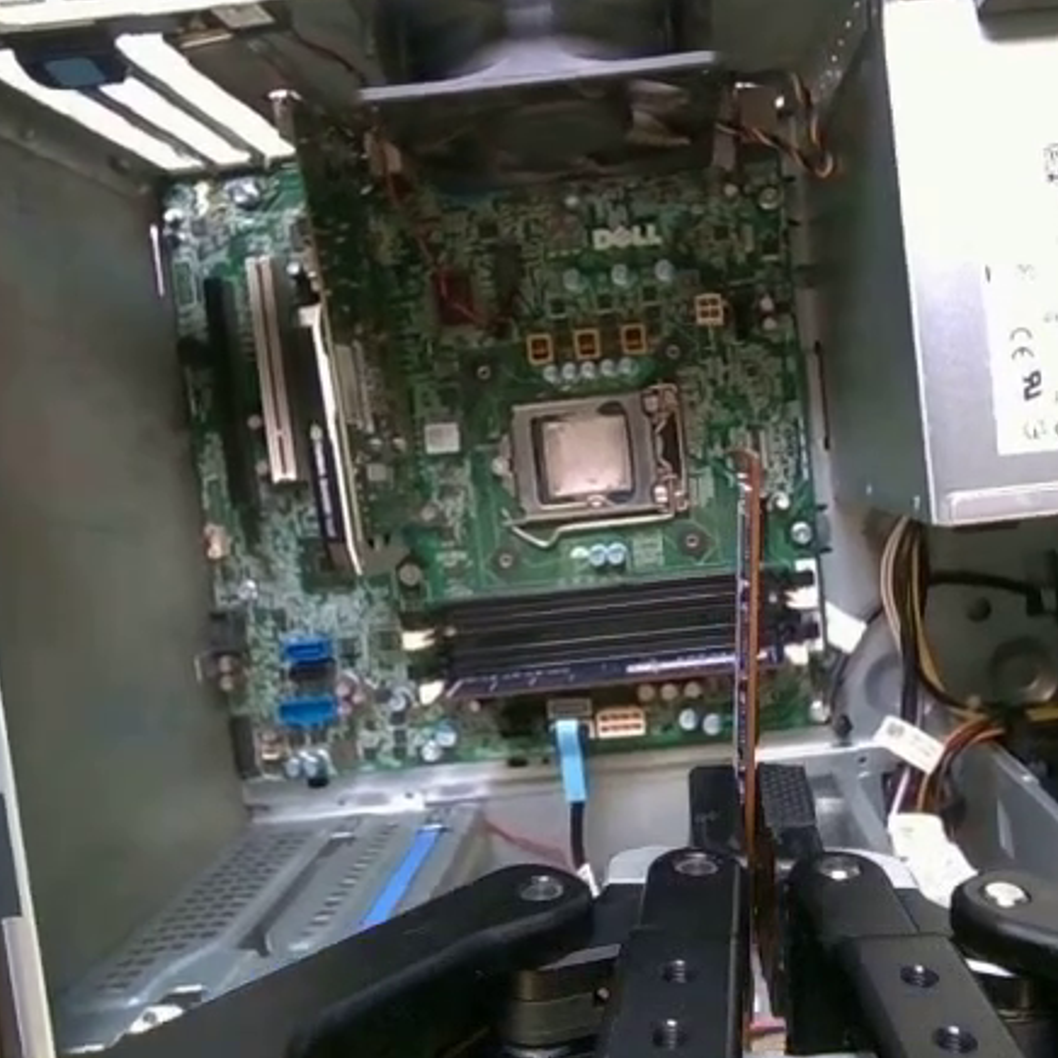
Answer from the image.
Cutting away the image from the top down, is the processor socket gone before the black fan? Format: JSON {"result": "no"}
If the processor socket and the black fan were slid sideways until both sat on one line of sight from the camera, which would block the view of the other, the black fan or the processor socket? Format: JSON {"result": "the black fan"}
If you read the image row by row starting at the top edge, which of the processor socket or the black fan comes up first? Format: JSON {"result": "the black fan"}
In a re-render with exponential distance fog, which would show stronger contrast, the black fan or the processor socket? Format: JSON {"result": "the black fan"}
